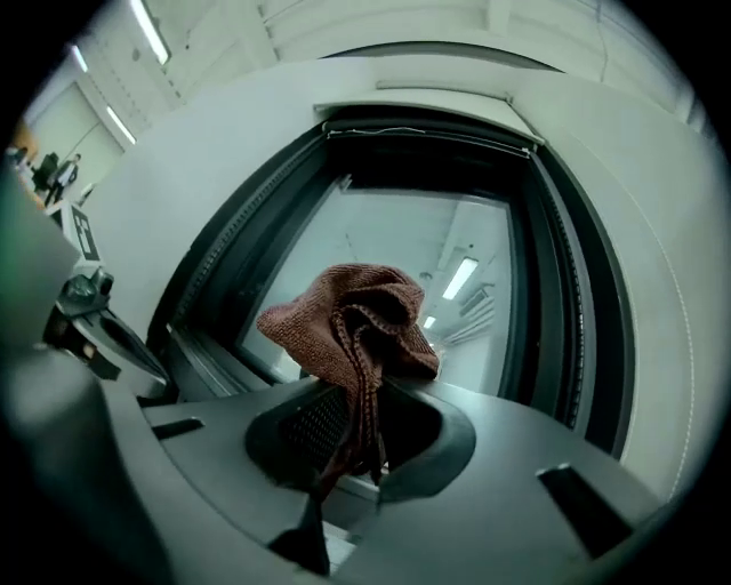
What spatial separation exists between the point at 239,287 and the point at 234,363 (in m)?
0.207

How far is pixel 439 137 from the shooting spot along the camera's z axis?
1.223 feet

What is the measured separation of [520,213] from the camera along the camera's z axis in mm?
359

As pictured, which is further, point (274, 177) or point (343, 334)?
point (274, 177)

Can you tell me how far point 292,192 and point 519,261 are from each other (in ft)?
2.152

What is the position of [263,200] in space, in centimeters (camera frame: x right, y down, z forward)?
(-26.9, -22.9, 37.8)

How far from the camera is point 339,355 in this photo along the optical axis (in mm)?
81

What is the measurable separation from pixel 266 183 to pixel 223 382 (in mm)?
457

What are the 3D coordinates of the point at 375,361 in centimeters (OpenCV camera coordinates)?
(0.4, 3.9, 8.8)

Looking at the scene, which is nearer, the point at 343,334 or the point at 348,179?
the point at 343,334

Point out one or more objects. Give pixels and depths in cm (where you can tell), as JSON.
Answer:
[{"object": "glass", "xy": [456, 264]}, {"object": "cloth", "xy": [355, 326], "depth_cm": 8.7}]

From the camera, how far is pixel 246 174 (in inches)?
13.38

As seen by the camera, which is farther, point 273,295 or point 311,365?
point 273,295

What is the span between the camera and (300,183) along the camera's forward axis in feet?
1.551

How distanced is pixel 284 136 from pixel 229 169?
21.5cm

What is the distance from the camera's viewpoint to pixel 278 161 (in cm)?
40.1

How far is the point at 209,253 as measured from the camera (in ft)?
0.983

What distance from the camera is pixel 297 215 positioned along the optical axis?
0.510 meters
